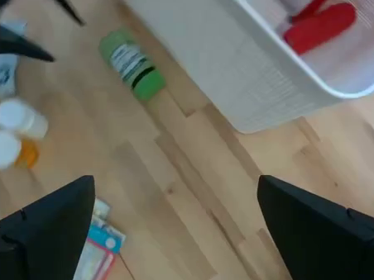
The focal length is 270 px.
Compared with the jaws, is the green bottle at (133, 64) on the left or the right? left
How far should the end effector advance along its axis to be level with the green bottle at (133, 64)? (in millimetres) 263 mm
